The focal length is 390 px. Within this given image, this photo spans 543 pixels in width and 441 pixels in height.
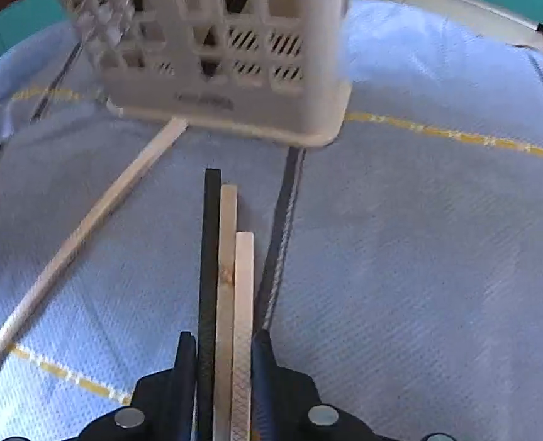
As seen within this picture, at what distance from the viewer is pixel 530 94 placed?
0.197m

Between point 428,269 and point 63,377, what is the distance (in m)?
0.148

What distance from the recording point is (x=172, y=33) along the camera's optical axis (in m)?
0.149

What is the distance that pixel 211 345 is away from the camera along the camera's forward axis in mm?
125

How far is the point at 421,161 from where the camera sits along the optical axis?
0.173 metres

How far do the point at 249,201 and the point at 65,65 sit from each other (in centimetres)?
17.3

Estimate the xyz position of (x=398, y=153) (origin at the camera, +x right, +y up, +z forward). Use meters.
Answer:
(0.061, 0.032, 0.177)

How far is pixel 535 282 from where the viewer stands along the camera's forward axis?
0.450 ft

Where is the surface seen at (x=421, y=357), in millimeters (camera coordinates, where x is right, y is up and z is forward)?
(55, -47, 126)

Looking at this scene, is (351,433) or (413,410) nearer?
(351,433)

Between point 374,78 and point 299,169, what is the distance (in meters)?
0.080

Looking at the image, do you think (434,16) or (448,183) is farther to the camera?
(434,16)

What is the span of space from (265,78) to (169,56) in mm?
45

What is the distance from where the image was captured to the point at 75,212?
0.541 feet

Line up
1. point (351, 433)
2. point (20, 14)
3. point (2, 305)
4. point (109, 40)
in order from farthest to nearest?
point (20, 14), point (109, 40), point (2, 305), point (351, 433)

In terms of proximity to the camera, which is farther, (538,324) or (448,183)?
(448,183)

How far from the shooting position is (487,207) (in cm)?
15.8

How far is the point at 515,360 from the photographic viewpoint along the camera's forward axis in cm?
12.1

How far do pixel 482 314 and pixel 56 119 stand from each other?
23.9 cm

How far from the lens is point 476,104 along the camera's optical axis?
0.630ft

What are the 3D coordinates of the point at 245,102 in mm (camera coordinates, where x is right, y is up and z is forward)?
(-11, 55, 174)

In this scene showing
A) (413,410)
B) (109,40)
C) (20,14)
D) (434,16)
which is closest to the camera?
(413,410)

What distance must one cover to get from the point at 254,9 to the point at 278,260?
0.097m
